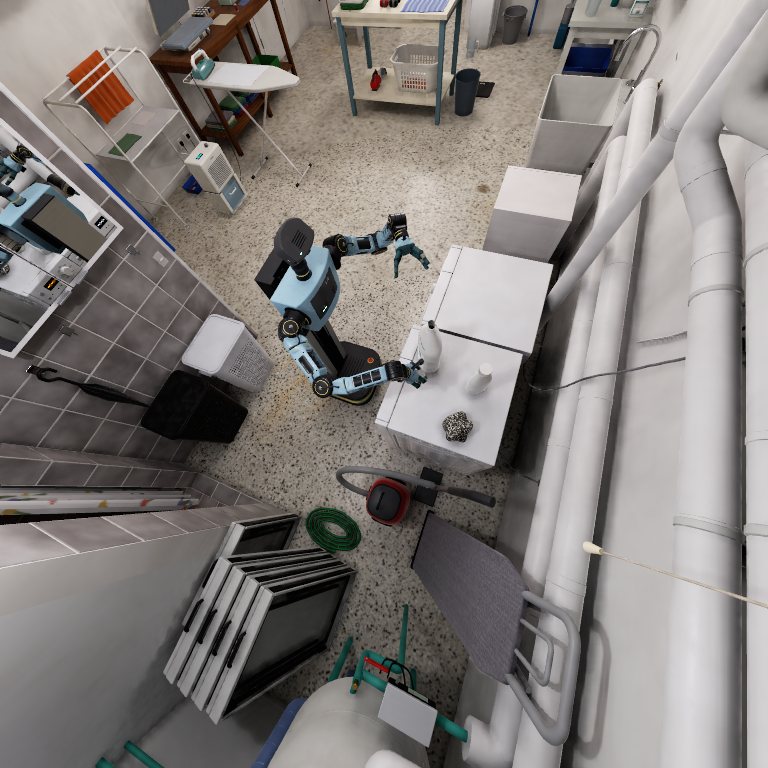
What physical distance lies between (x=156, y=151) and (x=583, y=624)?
17.305 feet

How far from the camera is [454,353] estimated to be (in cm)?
153.0

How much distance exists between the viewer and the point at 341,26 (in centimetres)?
300.0

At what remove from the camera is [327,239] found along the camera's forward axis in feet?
4.321

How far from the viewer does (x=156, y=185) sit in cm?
340.2

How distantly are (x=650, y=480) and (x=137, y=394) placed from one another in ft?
8.289

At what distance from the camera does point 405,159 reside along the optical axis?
3335 mm

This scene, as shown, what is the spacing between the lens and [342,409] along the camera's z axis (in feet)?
7.752

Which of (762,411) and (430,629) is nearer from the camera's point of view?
(762,411)

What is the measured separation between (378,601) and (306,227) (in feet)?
7.126

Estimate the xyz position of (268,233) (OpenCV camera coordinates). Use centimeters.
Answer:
(-126.8, -165.3, 315.8)

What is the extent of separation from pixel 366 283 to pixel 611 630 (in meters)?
2.703

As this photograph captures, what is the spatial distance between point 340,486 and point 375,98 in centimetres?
442.3

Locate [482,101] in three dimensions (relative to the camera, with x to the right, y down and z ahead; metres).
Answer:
(1.216, -3.488, 3.551)

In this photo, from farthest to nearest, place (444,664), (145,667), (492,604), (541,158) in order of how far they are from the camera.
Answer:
(541,158) > (444,664) > (145,667) > (492,604)

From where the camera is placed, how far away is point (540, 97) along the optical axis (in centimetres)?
345.9

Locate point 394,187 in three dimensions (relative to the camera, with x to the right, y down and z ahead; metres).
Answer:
(0.117, -2.183, 3.195)

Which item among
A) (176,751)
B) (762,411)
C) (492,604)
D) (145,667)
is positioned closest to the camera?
(762,411)

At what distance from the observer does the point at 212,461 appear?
232.9cm

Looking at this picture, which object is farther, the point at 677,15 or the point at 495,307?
the point at 677,15

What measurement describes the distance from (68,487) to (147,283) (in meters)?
1.181

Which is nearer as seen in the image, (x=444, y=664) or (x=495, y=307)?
(x=495, y=307)

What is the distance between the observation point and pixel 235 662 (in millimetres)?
1174
